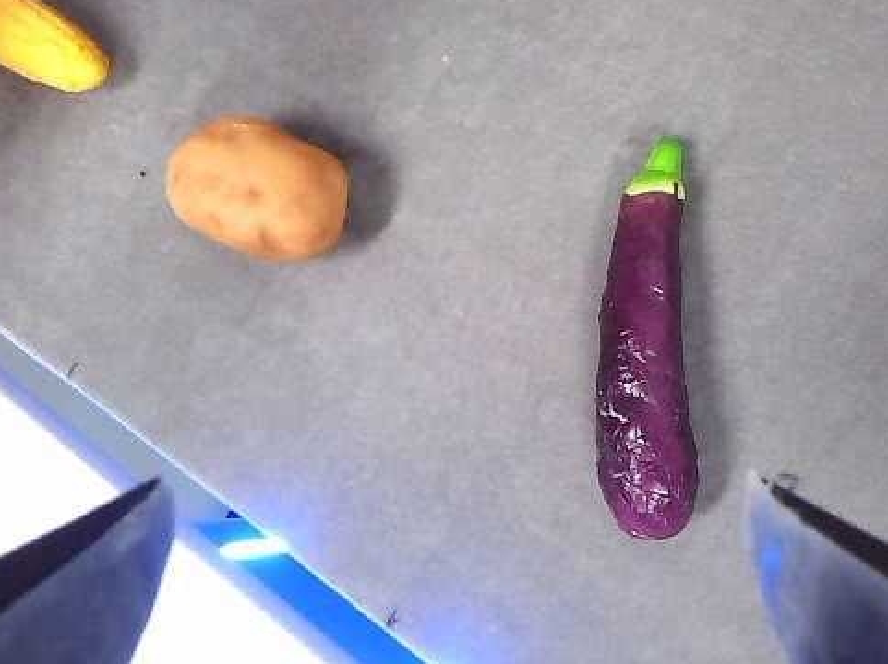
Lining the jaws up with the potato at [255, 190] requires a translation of 94 mm to the left and 0 mm up.
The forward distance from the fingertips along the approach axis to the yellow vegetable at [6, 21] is 348 mm.
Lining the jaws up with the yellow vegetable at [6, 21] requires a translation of 239 mm to the left and 70 mm up.
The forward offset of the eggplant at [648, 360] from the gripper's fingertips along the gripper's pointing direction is 200 mm.
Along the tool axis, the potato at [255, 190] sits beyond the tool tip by 252 mm.
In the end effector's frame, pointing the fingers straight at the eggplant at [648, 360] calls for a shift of 74 mm to the right and 60 mm down.
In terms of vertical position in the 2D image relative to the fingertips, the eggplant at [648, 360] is further up.
